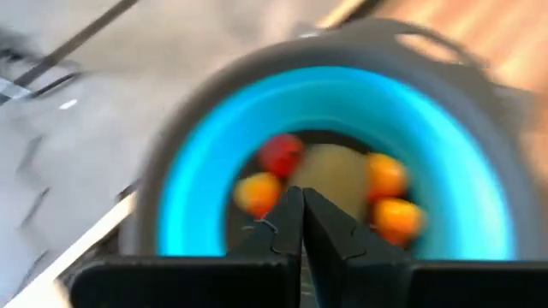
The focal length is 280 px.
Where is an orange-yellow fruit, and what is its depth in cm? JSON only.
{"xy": [258, 192], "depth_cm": 18.3}
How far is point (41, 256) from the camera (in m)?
1.136
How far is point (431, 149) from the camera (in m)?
0.171
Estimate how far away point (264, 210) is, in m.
0.183
